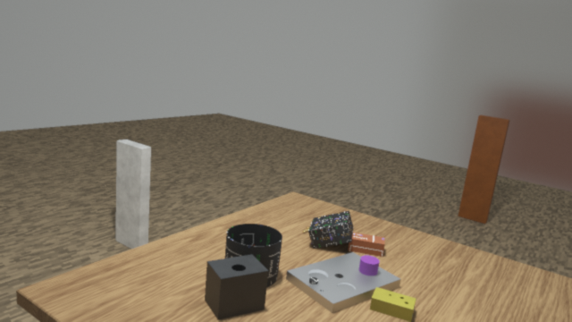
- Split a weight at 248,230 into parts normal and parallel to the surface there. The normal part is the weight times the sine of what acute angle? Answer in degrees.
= 0
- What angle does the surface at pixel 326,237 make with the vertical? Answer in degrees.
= 0
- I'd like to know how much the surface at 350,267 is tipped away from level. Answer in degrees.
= 0
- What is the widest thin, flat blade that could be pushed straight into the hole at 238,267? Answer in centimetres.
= 2.5
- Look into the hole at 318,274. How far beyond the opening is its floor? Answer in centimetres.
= 0.7
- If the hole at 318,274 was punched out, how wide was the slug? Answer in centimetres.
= 4.2
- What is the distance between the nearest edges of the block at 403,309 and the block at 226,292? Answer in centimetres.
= 20.2
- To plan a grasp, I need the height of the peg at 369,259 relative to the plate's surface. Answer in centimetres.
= 2.7
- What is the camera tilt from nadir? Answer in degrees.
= 76
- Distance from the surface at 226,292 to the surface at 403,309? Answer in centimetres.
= 32.8
